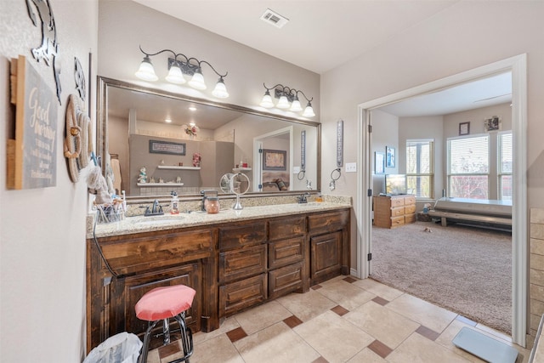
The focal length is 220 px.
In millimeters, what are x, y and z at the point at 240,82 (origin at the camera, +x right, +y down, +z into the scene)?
(-363, -1123, 2521)

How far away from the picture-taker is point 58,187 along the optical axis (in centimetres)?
77

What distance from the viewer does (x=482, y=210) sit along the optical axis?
15.8 ft

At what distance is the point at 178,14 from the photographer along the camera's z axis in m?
2.08

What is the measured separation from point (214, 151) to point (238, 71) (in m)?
0.96

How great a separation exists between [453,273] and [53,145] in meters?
3.89

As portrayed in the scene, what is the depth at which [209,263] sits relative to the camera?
1743 millimetres

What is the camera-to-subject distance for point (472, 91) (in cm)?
454

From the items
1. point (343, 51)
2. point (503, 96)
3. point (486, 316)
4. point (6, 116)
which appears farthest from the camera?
point (503, 96)

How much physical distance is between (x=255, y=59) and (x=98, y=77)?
1.60m

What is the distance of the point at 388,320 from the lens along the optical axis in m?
1.91

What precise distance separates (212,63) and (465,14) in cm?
233

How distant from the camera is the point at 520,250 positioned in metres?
1.61

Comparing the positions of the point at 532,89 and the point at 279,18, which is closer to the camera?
the point at 532,89

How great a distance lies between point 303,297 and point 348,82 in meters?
2.62

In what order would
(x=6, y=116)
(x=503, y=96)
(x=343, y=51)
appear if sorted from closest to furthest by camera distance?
(x=6, y=116) < (x=343, y=51) < (x=503, y=96)

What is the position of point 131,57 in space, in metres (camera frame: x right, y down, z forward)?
(-1.22, -1.08, 1.92)

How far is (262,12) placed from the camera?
2057mm

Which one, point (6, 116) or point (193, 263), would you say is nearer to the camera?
point (6, 116)

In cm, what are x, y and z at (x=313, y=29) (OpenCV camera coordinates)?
(43, -157, 228)

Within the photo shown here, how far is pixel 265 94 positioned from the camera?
2666 mm

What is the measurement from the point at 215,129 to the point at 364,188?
1862 millimetres

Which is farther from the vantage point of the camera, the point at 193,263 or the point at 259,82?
the point at 259,82
